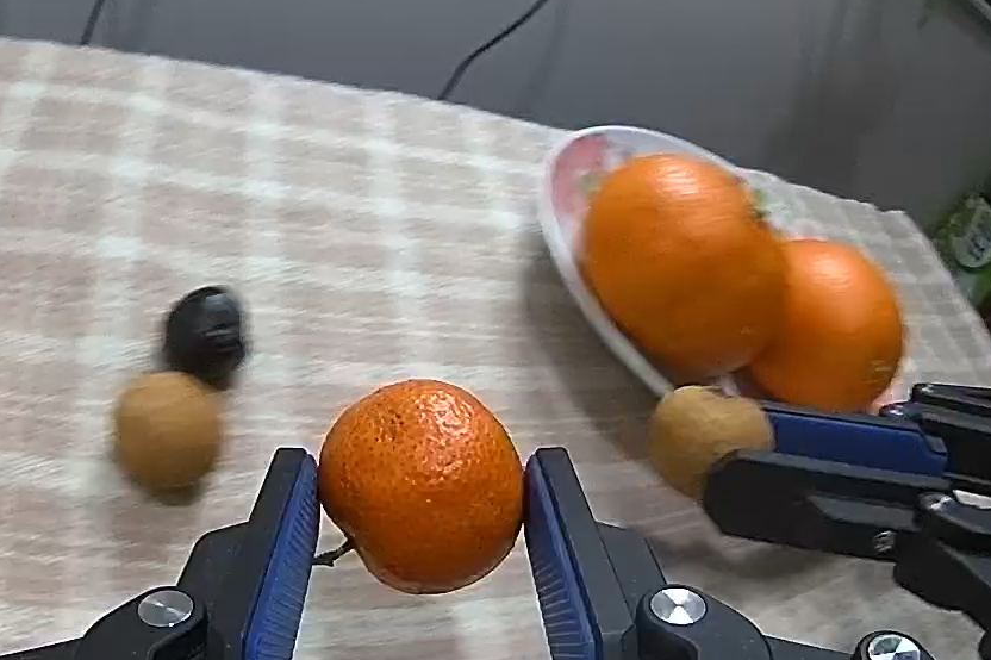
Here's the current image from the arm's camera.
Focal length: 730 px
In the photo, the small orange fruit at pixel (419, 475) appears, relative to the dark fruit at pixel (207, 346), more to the right.
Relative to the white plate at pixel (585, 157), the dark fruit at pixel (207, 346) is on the left in the image.
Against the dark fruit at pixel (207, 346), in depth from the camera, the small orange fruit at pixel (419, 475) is closer.
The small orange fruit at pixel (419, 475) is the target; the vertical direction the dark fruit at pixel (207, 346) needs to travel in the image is down.
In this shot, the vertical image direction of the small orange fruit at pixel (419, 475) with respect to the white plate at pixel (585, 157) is down.
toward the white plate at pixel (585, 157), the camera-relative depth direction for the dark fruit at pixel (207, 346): farther
